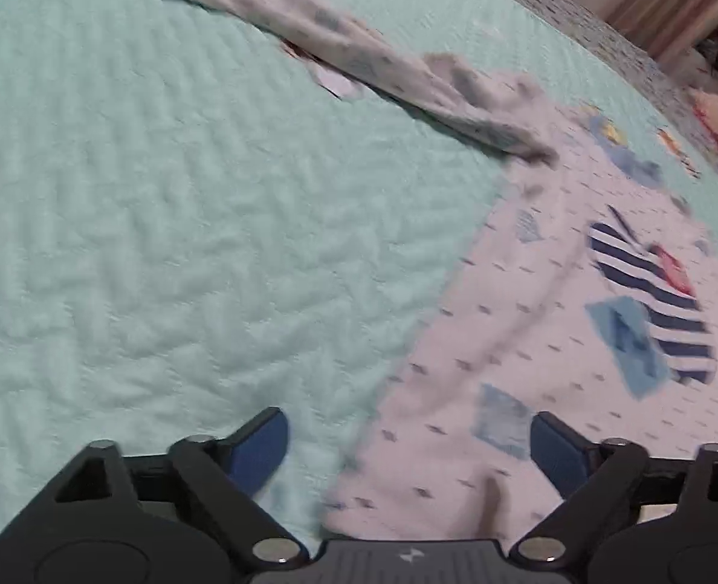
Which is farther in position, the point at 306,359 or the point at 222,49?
the point at 222,49

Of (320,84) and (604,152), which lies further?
(604,152)

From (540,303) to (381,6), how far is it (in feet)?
1.113

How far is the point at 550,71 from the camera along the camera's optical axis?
49.8 centimetres

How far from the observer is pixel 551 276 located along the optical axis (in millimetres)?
250

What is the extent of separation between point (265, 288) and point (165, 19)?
218 mm

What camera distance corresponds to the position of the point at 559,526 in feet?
0.197

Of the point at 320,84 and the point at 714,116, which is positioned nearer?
the point at 320,84

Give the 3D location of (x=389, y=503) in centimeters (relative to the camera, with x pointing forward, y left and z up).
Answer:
(15.1, -1.0, -7.6)

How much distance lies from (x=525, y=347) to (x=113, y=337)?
0.185m

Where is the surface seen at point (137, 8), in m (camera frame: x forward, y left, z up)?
(0.243, 0.161, 0.197)

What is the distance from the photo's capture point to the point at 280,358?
16.6cm

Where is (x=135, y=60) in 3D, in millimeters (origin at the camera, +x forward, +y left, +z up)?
(216, 134, 135)

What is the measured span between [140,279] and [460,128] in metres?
0.237

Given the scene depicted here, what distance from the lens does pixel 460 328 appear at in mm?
206

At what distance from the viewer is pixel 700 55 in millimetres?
1619

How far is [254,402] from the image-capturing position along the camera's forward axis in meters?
0.153

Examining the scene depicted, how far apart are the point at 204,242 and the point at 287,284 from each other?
0.039 m

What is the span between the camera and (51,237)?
0.149m

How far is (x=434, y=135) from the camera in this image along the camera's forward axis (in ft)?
0.930

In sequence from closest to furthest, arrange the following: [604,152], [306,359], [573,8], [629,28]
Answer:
[306,359]
[604,152]
[573,8]
[629,28]

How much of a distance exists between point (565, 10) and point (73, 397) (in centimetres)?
126.4

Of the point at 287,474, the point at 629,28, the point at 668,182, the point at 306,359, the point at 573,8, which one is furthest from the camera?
the point at 629,28
